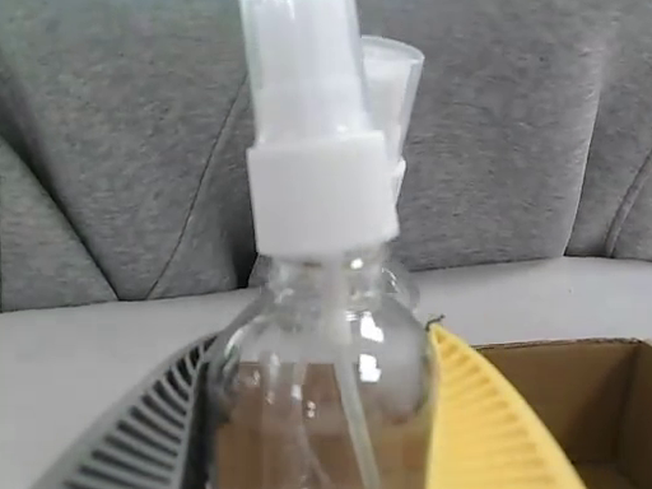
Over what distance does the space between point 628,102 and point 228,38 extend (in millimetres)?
272

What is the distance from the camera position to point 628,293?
1.383 feet

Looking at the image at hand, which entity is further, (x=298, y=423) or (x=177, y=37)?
(x=177, y=37)

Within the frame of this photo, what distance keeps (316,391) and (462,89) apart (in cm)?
33.8

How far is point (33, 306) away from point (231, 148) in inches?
7.48

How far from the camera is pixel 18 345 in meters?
0.376

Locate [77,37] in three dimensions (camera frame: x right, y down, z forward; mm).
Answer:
(-139, -116, 314)

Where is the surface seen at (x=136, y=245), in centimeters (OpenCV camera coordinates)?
(-13.8, 0.0, 41.4)

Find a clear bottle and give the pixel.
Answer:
[320,386]

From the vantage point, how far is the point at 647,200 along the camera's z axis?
0.441 m

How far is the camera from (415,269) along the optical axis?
468mm

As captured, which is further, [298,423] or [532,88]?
[532,88]

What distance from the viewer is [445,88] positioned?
390mm

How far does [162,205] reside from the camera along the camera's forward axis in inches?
15.72

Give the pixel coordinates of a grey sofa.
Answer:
(84, 147)

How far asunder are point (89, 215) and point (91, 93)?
0.292 feet

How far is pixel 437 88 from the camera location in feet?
1.276

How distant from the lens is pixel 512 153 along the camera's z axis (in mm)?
419
